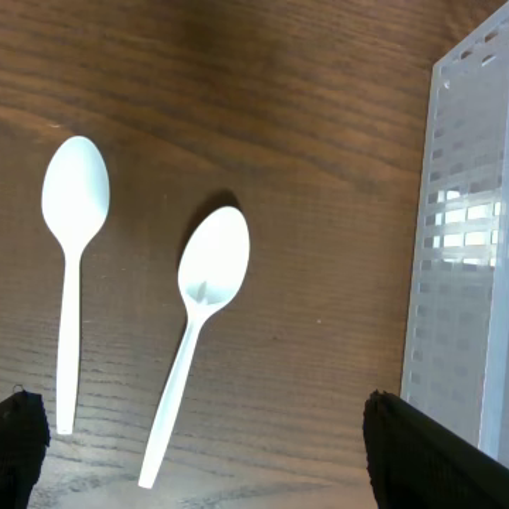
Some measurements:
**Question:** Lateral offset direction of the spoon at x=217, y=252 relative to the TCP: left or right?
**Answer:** From what I can see, right.

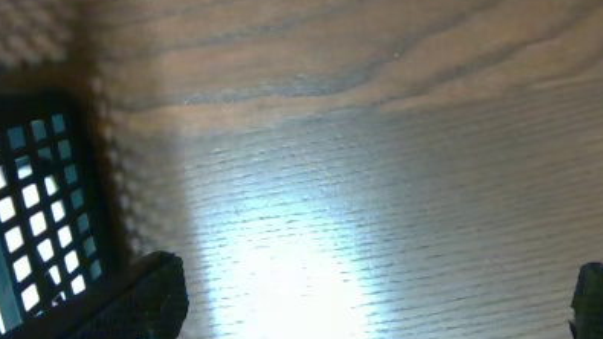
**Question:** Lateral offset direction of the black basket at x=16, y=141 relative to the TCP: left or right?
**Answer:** From what I can see, left.

